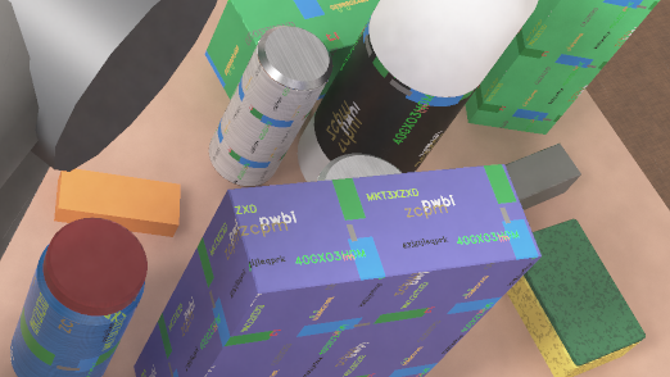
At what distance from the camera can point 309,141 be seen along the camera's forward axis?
3.189ft

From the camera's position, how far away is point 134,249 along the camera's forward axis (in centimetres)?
75.3

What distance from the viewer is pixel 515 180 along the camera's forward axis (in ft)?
3.33

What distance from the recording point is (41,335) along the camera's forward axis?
76.8 cm

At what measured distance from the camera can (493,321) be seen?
979 mm

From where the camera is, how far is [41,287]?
29.23 inches

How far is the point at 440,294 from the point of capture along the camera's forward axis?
0.73m
